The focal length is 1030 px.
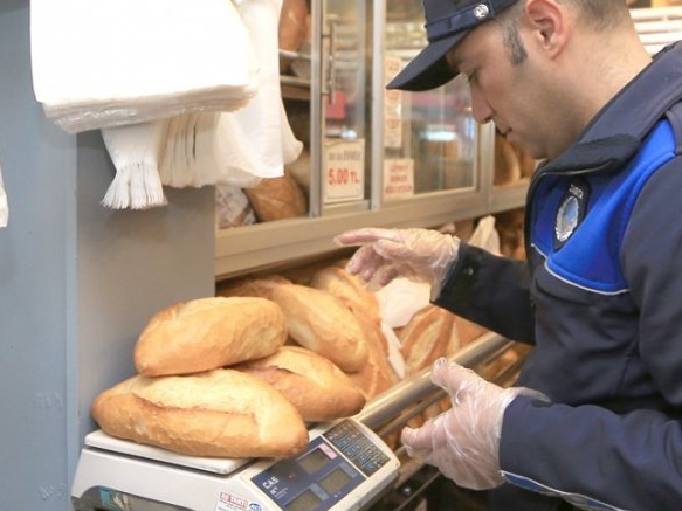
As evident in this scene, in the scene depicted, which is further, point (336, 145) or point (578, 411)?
point (336, 145)

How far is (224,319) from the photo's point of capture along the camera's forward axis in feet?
5.21

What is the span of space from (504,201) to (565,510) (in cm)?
259

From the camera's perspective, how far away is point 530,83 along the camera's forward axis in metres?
1.33

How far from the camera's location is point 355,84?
2655 millimetres

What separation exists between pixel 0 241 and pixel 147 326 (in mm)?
255

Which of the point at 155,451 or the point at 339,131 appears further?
the point at 339,131

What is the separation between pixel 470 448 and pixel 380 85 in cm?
153

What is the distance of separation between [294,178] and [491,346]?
76 cm

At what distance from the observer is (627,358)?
1238mm

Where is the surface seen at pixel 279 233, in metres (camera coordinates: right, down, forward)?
(-0.13, -0.04, 2.15)

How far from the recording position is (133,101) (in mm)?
1319

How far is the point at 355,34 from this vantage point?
2648 mm

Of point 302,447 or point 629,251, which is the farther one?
point 302,447

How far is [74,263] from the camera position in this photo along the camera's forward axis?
1500mm

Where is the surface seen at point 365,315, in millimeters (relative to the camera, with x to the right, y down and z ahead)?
(54, 133, 2289)

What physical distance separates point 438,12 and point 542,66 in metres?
0.15

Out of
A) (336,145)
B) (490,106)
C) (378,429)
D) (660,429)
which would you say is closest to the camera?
(660,429)

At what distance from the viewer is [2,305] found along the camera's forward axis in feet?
5.07

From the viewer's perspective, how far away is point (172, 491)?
4.71 ft

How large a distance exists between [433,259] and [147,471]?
0.62m

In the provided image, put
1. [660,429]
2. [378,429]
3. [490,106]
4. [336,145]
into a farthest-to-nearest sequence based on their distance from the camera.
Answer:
1. [336,145]
2. [378,429]
3. [490,106]
4. [660,429]

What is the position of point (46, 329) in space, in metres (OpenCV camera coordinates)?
(-0.44, 0.11, 1.52)
